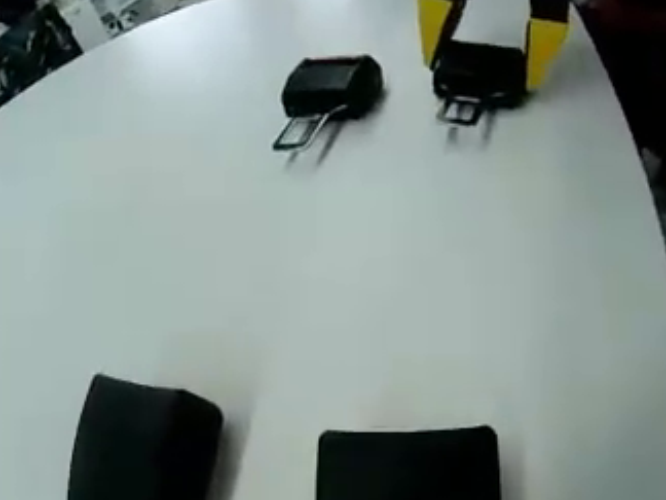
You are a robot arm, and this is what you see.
<question>In this photo, does the spot at pixel <607, 237> lie less than 10cm from the point the shot was taken from? (yes/no)</question>
<answer>No.</answer>
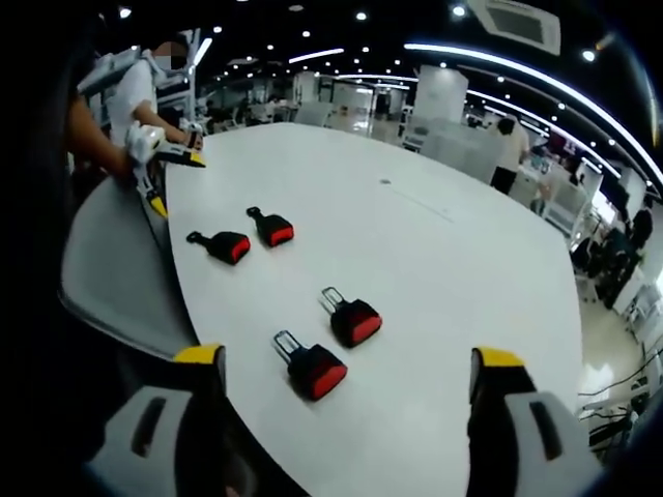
<question>In this photo, does the spot at pixel <228, 170> lie less than 120cm from the point the shot was taken from? (yes/no)</question>
<answer>Yes.</answer>
